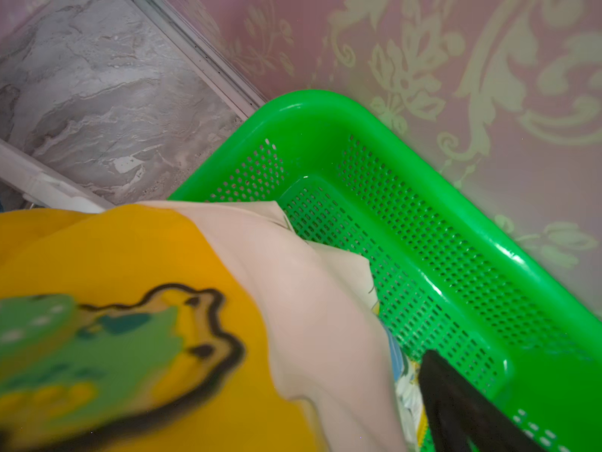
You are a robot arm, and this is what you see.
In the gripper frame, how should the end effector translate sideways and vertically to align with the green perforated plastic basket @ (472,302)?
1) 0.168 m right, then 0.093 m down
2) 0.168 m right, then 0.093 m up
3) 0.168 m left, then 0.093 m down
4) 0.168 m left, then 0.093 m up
1
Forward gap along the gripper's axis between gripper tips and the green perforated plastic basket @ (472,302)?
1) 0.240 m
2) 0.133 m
2
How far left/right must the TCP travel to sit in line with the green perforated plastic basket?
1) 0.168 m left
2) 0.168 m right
2
